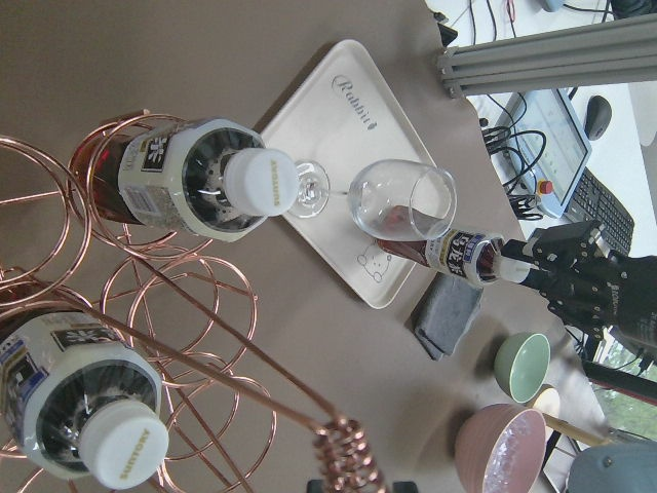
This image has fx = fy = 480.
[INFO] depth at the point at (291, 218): 562 mm.
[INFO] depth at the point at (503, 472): 889 mm.
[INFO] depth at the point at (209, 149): 250 mm.
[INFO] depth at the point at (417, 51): 588 mm.
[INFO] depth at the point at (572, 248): 421 mm.
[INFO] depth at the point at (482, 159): 751 mm.
